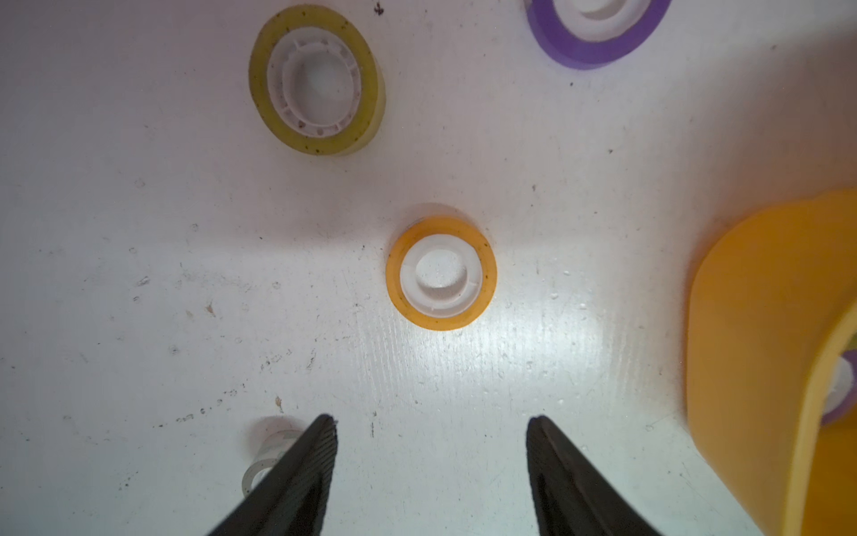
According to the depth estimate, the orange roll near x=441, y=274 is 15.1 cm from the camera.
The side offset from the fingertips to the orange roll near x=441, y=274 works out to 0.7 cm right.
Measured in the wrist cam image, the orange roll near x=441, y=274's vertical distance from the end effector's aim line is 1.6 cm up.
